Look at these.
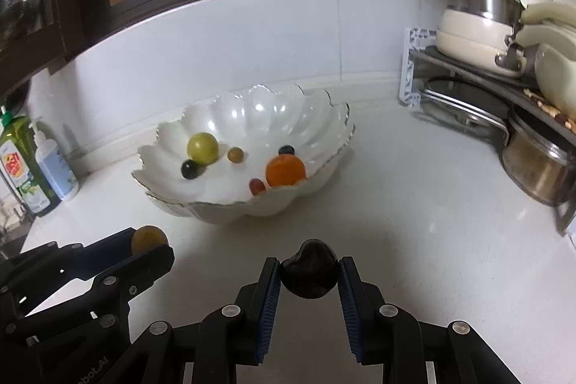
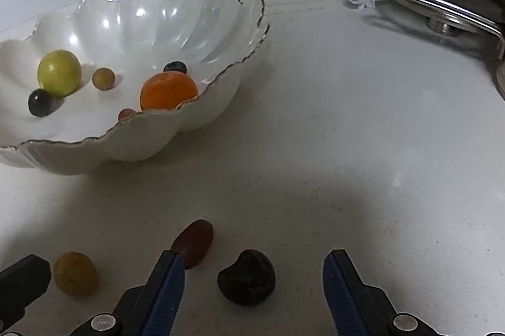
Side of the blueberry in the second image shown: left.
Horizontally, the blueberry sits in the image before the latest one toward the left.
